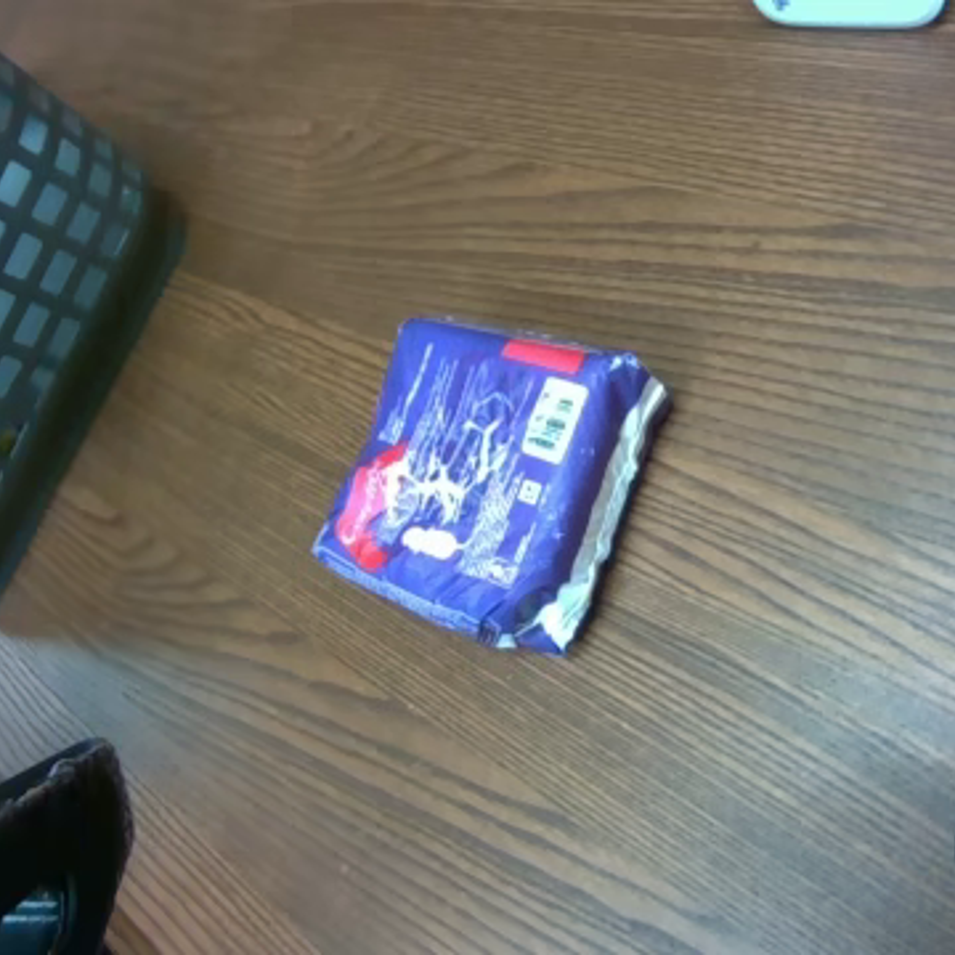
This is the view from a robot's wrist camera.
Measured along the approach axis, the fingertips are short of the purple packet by twenty-five centimetres.
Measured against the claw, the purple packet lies left.
